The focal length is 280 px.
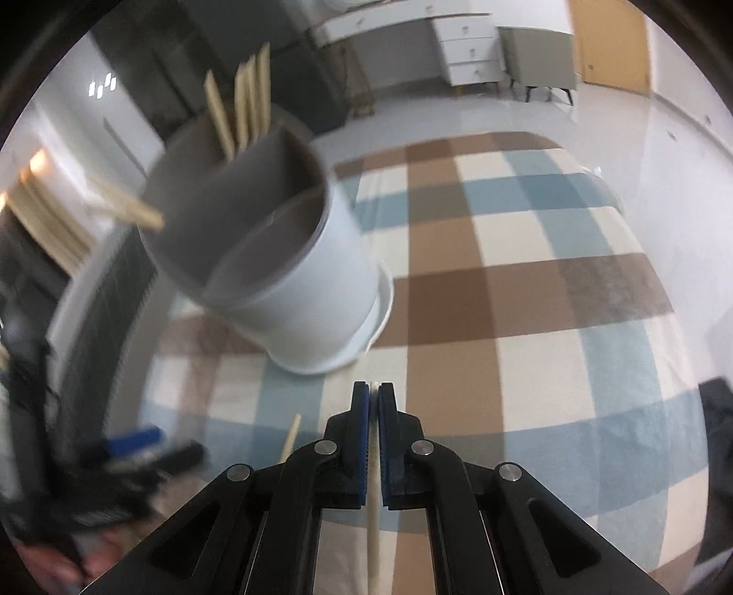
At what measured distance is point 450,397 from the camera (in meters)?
0.167

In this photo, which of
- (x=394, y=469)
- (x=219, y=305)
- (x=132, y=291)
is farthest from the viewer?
(x=132, y=291)

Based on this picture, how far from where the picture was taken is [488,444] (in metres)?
0.145

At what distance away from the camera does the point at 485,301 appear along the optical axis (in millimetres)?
192

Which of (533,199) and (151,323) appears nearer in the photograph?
(533,199)

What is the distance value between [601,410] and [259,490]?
18.4cm

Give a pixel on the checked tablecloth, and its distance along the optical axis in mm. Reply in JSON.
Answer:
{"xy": [504, 292], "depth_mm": 190}

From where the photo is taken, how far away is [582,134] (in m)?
0.780

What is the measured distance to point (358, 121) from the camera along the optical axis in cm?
139.5

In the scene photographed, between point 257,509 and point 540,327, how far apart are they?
18.8 centimetres

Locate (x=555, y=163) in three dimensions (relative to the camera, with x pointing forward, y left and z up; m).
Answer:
(0.243, -0.212, 0.181)

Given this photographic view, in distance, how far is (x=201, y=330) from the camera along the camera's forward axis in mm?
287

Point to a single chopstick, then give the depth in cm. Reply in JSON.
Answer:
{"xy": [374, 522], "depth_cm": 13.6}

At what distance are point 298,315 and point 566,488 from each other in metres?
0.183

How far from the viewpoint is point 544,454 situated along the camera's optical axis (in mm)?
129

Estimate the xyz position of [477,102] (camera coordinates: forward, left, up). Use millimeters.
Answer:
(1154, -575, 1200)

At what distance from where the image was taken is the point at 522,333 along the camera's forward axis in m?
0.171

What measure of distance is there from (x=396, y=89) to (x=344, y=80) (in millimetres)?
402

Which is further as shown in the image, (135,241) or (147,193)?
(135,241)
